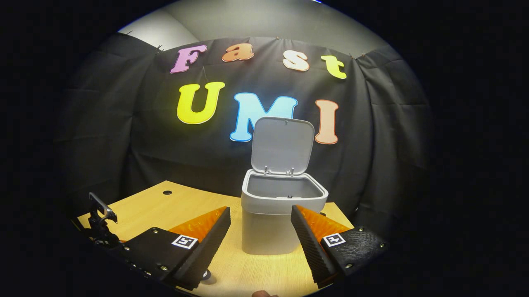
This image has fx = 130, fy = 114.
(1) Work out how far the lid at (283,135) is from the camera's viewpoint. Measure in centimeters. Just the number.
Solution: 40.1
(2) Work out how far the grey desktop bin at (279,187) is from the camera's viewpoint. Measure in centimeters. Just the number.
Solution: 43.6
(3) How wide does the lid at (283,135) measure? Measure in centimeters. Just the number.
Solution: 19.6
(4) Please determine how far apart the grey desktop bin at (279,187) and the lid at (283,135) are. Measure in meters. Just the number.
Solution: 0.199
